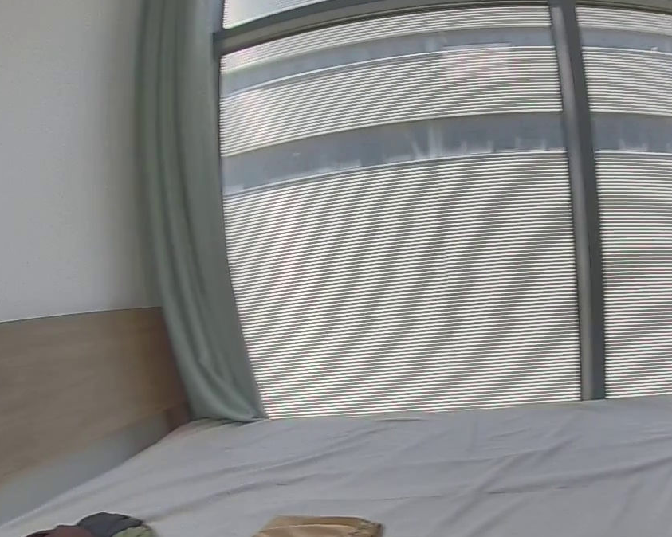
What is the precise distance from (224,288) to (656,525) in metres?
1.54

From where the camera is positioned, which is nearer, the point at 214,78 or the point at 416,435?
the point at 416,435

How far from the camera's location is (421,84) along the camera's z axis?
1646 millimetres

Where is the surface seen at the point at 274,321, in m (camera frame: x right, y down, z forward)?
(-0.244, 0.200, 1.671)

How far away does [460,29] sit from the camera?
1628mm

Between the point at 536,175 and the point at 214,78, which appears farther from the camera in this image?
the point at 214,78

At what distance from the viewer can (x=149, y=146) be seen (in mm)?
1696

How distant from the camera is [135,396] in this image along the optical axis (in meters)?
1.44

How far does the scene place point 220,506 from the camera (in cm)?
80.5

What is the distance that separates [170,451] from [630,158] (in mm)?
1879

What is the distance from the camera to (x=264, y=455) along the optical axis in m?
1.11

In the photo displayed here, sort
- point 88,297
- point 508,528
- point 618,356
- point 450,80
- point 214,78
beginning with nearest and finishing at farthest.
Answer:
point 508,528 → point 618,356 → point 88,297 → point 450,80 → point 214,78

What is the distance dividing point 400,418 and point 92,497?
3.114 ft

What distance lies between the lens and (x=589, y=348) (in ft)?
4.13

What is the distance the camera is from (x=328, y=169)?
1700mm

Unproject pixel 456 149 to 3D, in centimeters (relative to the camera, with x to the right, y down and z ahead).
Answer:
(43.5, -47.1, 158.2)

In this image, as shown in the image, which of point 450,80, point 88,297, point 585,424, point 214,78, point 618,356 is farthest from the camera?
point 214,78

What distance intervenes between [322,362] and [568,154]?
4.038ft

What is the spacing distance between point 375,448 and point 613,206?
1.17 m

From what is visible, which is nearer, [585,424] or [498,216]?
[585,424]

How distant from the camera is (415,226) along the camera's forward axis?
1.59 meters

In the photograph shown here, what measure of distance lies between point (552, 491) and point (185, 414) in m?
1.47

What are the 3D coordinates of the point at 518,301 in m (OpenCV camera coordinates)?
(0.672, 0.100, 1.457)
